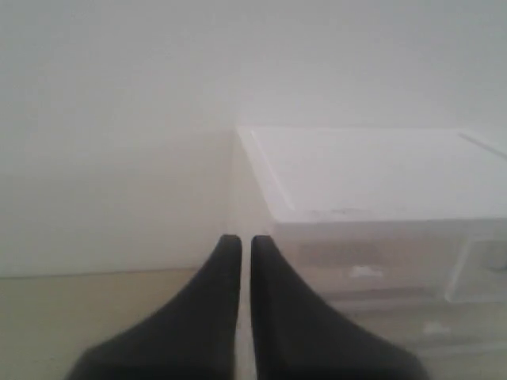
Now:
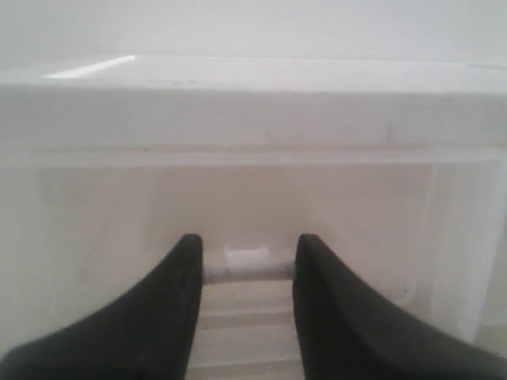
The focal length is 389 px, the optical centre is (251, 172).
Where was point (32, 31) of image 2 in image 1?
[195, 119]
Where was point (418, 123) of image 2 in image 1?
[438, 233]
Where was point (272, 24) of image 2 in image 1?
[338, 113]
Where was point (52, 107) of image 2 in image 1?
[311, 230]
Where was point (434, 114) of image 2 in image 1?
[445, 230]
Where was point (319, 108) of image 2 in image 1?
[403, 230]
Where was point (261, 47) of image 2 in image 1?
[330, 126]
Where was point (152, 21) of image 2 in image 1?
[266, 113]
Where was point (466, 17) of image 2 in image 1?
[460, 108]
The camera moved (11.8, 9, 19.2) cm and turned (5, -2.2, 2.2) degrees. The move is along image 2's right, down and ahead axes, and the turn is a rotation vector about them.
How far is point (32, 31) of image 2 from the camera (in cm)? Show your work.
In image 1: (195, 119)
Lens distortion: small
Corrected for the turn = (195, 119) rotated by (-5, 2.2, -2.2) degrees = (209, 155)
Disparity in x = 209 − 32 = 177 px
Pixels from centre = 209 − 251 = -42 px
Depth = (focal length × move right − pixels from centre × move ahead) / disparity = (389 × 11.8 − (-42) × 19.2) / 177 = (4590.2 − (-806.4)) / 177 = 5396.6 / 177 = 30.5 cm
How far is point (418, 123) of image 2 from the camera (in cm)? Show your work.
In image 1: (438, 233)
Lens distortion: small
Corrected for the turn = (438, 233) rotated by (-5, 2.2, -2.2) degrees = (463, 262)
Disparity in y = 262 − 123 = 139 px
Pixels from centre = 262 − 172 = 90 px
Depth = (focal length × move down − pixels from centre × move ahead) / disparity = (389 × 9 − 90 × 19.2) / 139 = (3501 − 1728) / 139 = 1773 / 139 = 12.8 cm
